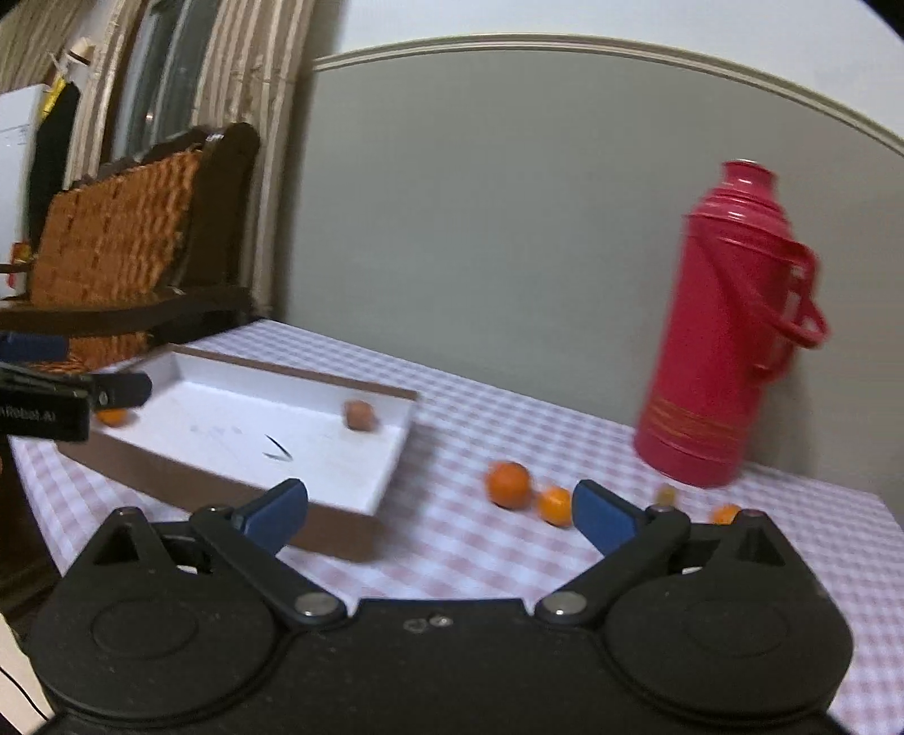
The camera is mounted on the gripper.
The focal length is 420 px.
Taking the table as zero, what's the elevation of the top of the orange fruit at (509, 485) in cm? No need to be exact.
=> 3
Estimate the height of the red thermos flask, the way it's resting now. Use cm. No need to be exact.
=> 35
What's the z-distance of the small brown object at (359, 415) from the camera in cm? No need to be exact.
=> 42
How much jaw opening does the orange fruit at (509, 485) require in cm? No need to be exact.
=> 4
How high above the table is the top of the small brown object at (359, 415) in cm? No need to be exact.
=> 3
